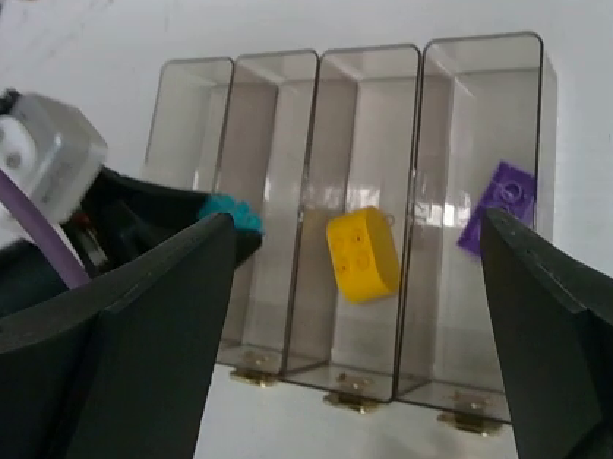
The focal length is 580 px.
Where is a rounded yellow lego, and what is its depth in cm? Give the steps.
Location: (363, 252)
Endpoints: (352, 212), (374, 298)
Span in pixels = √((374 − 352)² + (298 − 212)²) = 89 px
Physical span ≈ 6.0 cm
Depth = focal length × physical span ÷ span in pixels = 580 × 6.0 ÷ 89 = 39.1 cm
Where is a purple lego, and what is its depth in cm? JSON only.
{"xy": [512, 187], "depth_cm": 37.4}
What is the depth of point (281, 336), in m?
0.446
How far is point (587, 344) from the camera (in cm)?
7.3
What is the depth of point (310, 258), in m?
0.430
